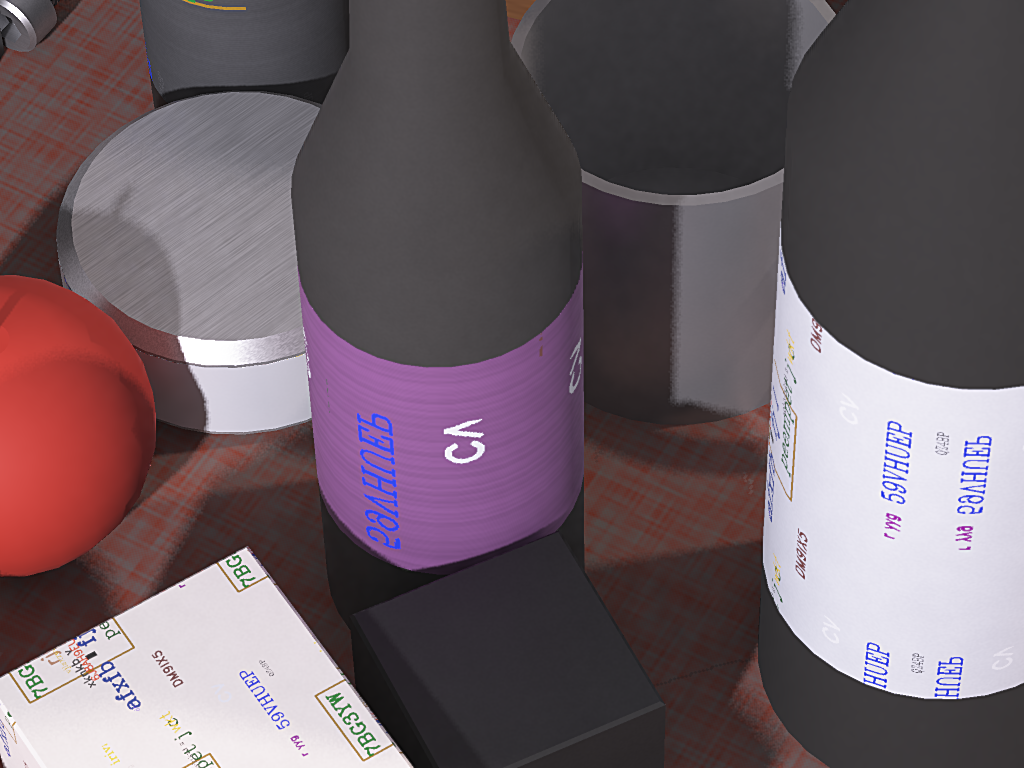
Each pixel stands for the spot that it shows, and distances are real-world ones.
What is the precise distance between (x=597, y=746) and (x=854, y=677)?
0.194 feet

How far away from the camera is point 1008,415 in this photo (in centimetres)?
78.7

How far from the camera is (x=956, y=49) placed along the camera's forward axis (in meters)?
0.73

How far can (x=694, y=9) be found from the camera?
960mm

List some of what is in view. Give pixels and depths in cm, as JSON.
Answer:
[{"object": "can", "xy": [199, 255], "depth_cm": 95.2}]

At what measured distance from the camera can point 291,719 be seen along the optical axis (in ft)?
2.76

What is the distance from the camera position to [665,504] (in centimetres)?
94.9

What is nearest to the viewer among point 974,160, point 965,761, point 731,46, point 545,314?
point 974,160

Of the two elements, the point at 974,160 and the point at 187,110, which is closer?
the point at 974,160

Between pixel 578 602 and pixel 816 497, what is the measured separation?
0.218 feet

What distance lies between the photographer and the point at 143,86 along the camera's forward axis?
1.03 m

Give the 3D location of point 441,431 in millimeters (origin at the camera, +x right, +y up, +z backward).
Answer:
(-15, -10, -847)

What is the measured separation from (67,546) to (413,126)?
17.0 centimetres

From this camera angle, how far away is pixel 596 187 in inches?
35.49

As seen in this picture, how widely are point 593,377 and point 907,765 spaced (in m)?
0.13

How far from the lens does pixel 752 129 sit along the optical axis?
38.84 inches

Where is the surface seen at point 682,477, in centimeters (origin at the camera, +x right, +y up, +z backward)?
(4.0, -2.2, -95.4)

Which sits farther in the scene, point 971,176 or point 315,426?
point 315,426
